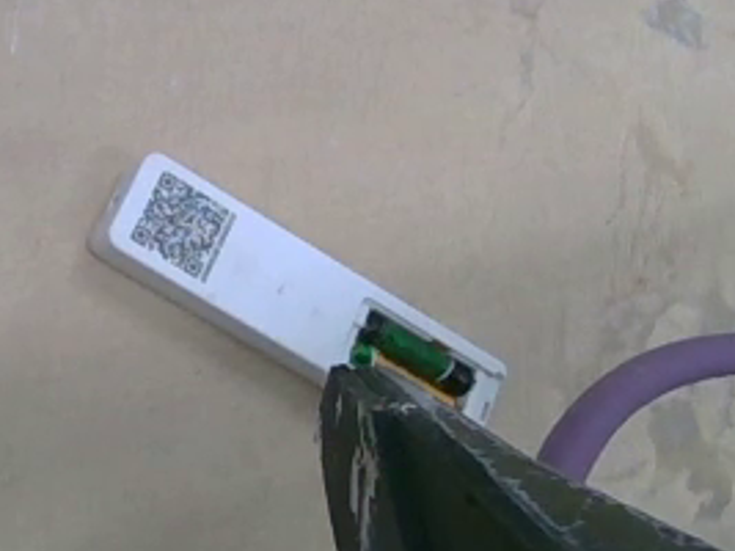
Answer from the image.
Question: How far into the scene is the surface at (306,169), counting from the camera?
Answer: 42.0 cm

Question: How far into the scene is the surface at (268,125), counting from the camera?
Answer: 41.4 cm

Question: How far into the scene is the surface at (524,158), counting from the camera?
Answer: 47.1 cm

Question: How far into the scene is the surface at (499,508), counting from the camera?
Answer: 10.3 cm

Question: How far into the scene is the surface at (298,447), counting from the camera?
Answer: 40.5 cm

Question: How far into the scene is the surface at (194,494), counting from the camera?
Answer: 38.3 cm

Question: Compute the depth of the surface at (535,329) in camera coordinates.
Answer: 46.3 cm

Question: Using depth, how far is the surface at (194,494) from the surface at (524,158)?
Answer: 18.4 cm

